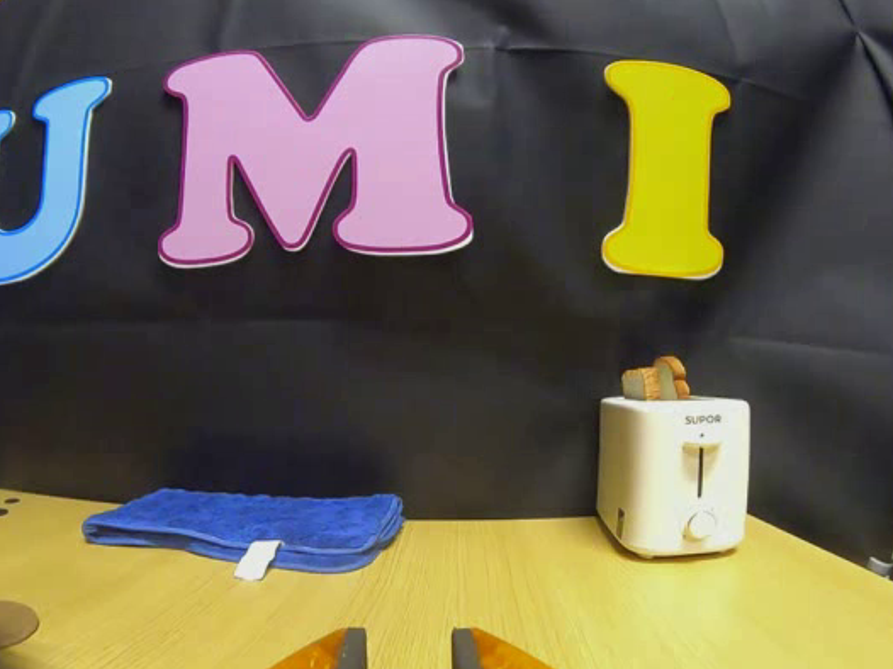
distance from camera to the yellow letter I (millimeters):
560
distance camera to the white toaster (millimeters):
447
